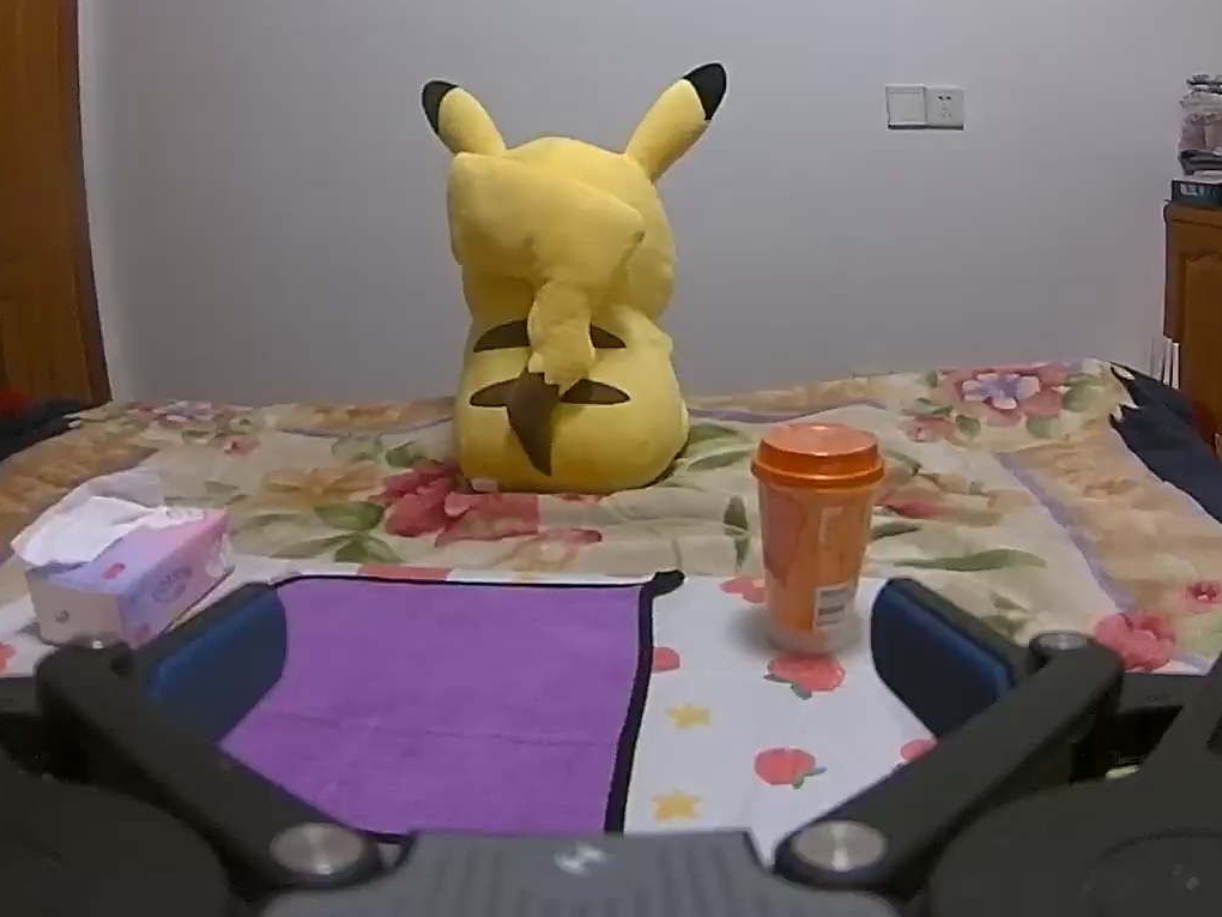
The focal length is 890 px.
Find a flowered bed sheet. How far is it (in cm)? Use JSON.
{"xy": [1014, 500], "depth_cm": 79.6}
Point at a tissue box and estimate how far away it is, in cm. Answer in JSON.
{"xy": [149, 575], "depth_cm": 56.6}
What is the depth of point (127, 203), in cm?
200.0
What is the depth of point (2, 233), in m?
1.68
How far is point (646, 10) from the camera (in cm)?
177.4
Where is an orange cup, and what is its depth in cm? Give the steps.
Location: (821, 472)
Opposite edges: (761, 537), (869, 537)
Apparent span = 869 − 761 = 108 px
Real span ≈ 6.8 cm
Distance = focal length × real span ÷ apparent span = 890 × 6.8 ÷ 108 = 56.0 cm
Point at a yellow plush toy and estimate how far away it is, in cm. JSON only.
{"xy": [562, 234], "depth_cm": 83.5}
